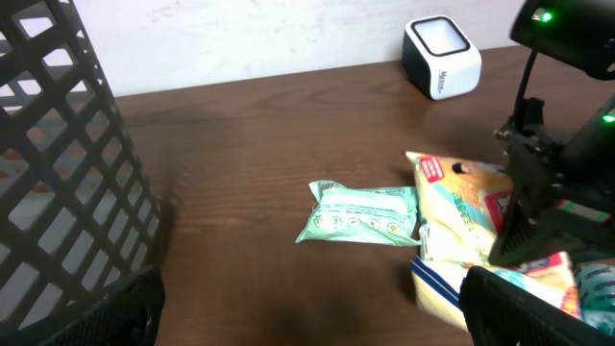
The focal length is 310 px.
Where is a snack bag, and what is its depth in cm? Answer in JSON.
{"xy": [464, 186], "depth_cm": 29.0}
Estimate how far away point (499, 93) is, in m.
0.49
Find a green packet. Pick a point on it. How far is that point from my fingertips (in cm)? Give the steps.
Where the fingertips would meet: at (306, 284), depth ~ 9.5 cm
Green packet: at (361, 215), depth ~ 31.6 cm
Forward = object depth - fingertip depth = 31.6 - 9.5 = 22.1 cm
Right of the fingertips ~ 5.3 cm
Down from the fingertips ~ 0.9 cm
Total distance = sqrt(forward**2 + right**2 + down**2) = sqrt(22.1**2 + 5.3**2 + 0.9**2) = 22.7 cm
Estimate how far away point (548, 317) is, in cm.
6.3
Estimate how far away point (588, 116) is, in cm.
42.9
